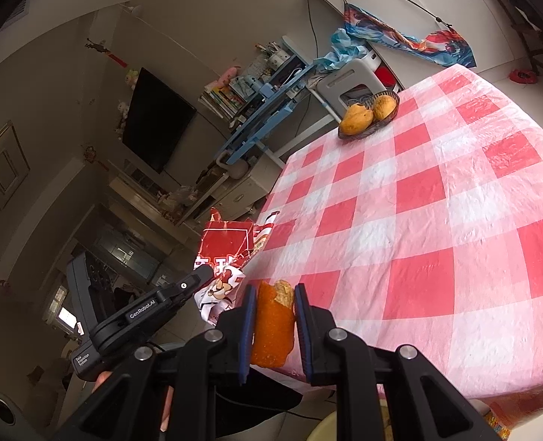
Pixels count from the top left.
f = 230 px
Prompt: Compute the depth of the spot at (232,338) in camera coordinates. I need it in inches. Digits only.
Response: 3.0

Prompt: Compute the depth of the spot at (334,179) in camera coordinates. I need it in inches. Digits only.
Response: 13.8

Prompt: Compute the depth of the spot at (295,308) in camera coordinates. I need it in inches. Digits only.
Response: 4.0

